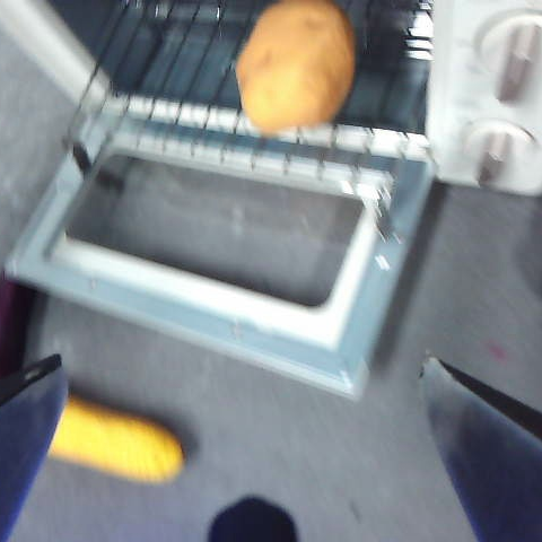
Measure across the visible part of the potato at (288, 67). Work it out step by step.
Physical size ≈ 6.9 cm
Edge pixels: (235, 67), (355, 67)
Size in pixels = 355 - 235 = 120 px
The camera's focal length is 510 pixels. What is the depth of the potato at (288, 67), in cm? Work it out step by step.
Depth = focal length · physical size / size in pixels = 510 · 6.9 / 120 = 29.3 cm
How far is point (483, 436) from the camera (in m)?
0.100
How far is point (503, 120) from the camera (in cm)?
27.0
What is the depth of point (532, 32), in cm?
20.5
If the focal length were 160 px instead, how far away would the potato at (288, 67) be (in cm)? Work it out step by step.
Depth = focal length · physical size / size in pixels = 160 · 6.9 / 120 = 9.2 cm
